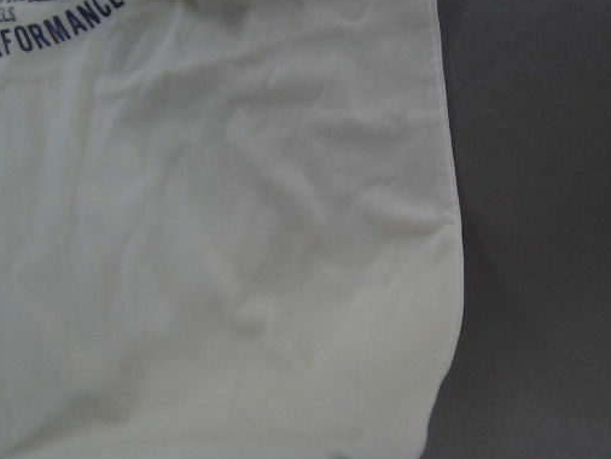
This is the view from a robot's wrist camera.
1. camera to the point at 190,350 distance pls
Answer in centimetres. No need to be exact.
Looks like 24 cm.
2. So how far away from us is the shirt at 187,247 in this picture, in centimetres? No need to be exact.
It's 24 cm away.
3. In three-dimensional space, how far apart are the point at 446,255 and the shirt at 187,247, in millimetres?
Estimated: 107 mm.
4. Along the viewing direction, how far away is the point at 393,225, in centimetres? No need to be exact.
22 cm.
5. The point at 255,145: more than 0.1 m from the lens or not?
yes
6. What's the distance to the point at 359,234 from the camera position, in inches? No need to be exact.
Looks like 9 in.
